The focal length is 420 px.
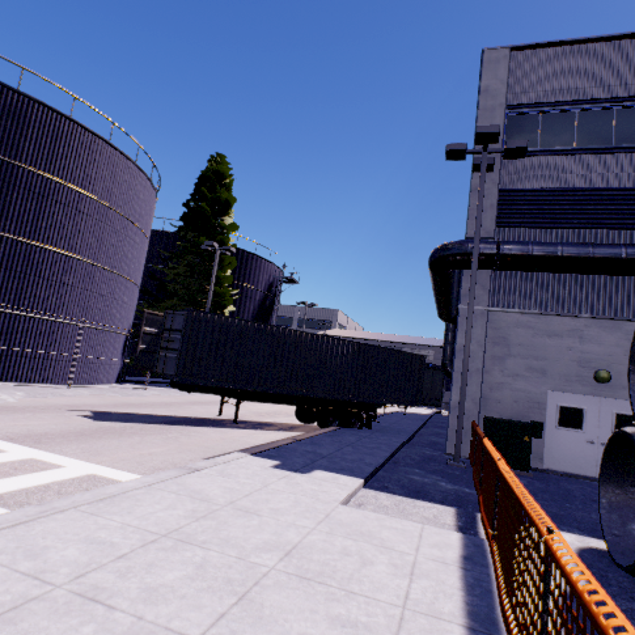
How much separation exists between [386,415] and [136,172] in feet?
68.0

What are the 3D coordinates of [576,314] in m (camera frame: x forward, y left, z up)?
(13.49, -8.36, 0.06)

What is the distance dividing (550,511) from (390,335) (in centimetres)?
6319

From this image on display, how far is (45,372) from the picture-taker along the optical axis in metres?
19.1

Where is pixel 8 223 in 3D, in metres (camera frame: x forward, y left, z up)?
(17.71, 12.98, 3.93)

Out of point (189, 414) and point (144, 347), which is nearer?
point (144, 347)

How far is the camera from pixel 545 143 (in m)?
15.1

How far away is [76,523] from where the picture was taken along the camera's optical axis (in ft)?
14.4

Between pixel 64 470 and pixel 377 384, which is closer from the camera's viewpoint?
pixel 64 470

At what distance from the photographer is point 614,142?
47.3ft

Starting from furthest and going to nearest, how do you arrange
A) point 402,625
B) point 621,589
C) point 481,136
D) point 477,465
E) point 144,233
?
point 144,233, point 481,136, point 477,465, point 621,589, point 402,625

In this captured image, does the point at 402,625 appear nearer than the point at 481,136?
Yes

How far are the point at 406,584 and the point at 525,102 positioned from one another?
16.9 m

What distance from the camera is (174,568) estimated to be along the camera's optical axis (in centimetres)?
372

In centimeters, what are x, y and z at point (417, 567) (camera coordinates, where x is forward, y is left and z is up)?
(443, -106, -268)

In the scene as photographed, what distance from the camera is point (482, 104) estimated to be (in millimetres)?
15733

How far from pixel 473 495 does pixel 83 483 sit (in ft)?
24.1

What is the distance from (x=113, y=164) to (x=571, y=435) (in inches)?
926

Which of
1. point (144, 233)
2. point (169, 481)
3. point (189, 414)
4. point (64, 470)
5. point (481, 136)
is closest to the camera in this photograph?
point (169, 481)

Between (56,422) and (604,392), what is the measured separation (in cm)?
1609

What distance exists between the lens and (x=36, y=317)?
61.0ft

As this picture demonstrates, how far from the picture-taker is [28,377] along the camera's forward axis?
18.5 metres

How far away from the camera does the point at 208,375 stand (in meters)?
14.1
